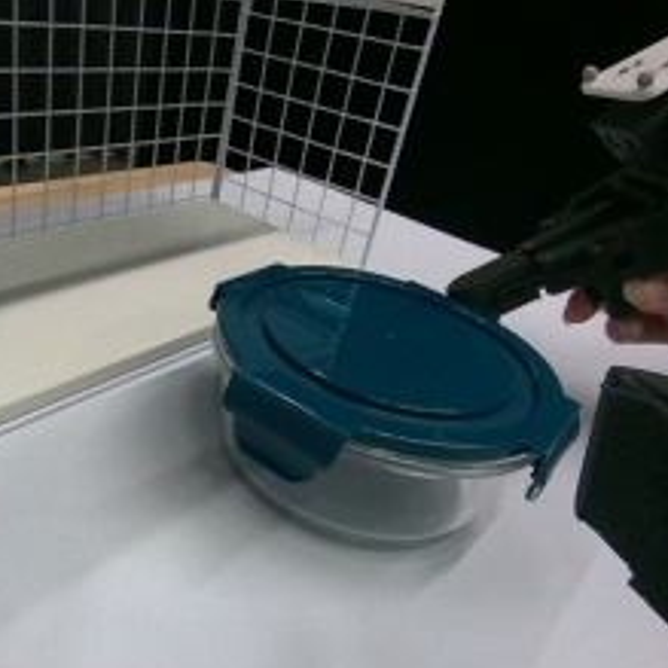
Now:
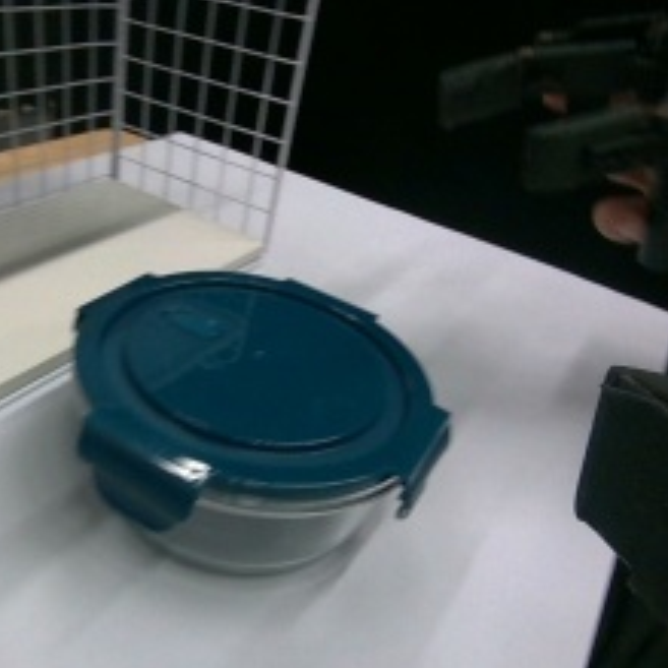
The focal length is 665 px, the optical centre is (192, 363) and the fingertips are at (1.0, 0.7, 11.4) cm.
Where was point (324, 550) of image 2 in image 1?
[447, 529]
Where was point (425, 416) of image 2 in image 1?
[556, 403]
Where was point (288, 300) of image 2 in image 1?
[410, 297]
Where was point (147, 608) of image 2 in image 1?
[270, 565]
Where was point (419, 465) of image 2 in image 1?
[554, 444]
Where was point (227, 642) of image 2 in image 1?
[347, 603]
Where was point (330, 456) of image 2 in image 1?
[467, 425]
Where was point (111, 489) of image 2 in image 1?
[253, 439]
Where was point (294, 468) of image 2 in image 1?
[434, 430]
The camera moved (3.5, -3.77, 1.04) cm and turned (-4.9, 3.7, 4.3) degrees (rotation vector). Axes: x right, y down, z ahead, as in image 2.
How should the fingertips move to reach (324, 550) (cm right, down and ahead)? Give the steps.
Match in image 1: (447, 529)
Lens distortion: small
Without the rotation = (447, 529) rotated by (4.9, -3.7, -4.3) degrees = (404, 450)
Disparity in y = 450 - 550 = -100 px
Pixels from centre = 450 - 363 = 87 px
Depth = (focal length * move down - pixels from centre * move ahead) / disparity = (665 * (-3.77) - 87 * 1.04) / (-100) = (-2507.05 - 90.48) / (-100) = -2597.53 / (-100) = 26.0 cm
Right of the camera = (x - centre x) * depth / focal length = (324 - 192) * 26.0 / 665 = 5.2 cm
Down from the camera = (y - centre y) * depth / focal length = (550 - 363) * 26.0 / 665 = 7.3 cm
From the fingertips = (right, down, depth) - fingertips = (5.2, 7.3, 26.0) - (1.0, 0.7, 11.4) = (4.2, 6.6, 14.6) cm
Would the fingertips close on that exact spot? no
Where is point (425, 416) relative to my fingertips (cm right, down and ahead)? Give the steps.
Match in image 1: (556, 403)
Lens distortion: small
Without the rotation = (556, 403) rotated by (4.9, -3.7, -4.3) degrees = (502, 321)
Disparity in y = 321 - 416 = -95 px
Pixels from centre = 321 - 363 = -42 px
Depth = (focal length * move down - pixels from centre * move ahead) / disparity = (665 * (-3.77) - (-42) * 1.04) / (-95) = (-2507.05 - (-43.68)) / (-95) = -2463.37 / (-95) = 25.9 cm
Right of the camera = (x - centre x) * depth / focal length = (425 - 192) * 25.9 / 665 = 9.1 cm
Down from the camera = (y - centre y) * depth / focal length = (416 - 363) * 25.9 / 665 = 2.1 cm
From the fingertips = (right, down, depth) - fingertips = (9.1, 2.1, 25.9) - (1.0, 0.7, 11.4) = (8.1, 1.4, 14.5) cm
Would the fingertips close on that exact spot? no
